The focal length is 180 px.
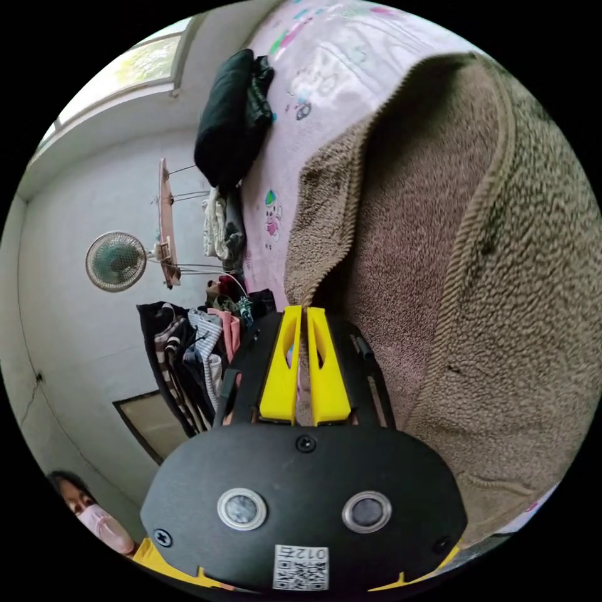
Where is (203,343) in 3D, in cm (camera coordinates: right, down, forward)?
(-23.9, 9.0, 38.7)

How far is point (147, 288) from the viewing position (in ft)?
3.340

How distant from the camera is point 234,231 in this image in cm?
59.6

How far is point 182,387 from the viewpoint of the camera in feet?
1.161

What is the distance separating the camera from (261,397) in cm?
6.4

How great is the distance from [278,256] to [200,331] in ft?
0.887

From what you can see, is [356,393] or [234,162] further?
[234,162]

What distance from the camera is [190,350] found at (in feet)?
1.215

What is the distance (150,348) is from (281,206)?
0.444 meters

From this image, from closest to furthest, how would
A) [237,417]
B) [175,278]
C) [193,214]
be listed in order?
[237,417] < [175,278] < [193,214]

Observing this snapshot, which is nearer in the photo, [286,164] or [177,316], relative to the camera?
[286,164]

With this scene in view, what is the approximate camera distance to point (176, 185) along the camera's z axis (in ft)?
3.397

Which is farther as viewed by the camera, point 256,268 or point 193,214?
point 193,214

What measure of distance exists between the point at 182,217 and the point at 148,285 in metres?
0.589

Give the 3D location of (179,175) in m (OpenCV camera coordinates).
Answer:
(-1.042, -1.118, 1.032)

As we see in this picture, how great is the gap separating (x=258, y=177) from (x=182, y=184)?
4.141 ft

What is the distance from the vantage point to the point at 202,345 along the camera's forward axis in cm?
38.4

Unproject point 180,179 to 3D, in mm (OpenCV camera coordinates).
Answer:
(-1014, -1073, 1043)

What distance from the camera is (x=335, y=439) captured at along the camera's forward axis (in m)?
0.045

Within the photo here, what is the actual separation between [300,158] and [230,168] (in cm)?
32.9

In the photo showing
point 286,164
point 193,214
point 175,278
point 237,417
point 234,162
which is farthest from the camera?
point 193,214

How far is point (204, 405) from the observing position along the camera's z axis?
0.381m

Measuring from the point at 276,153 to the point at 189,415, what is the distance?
0.688 meters
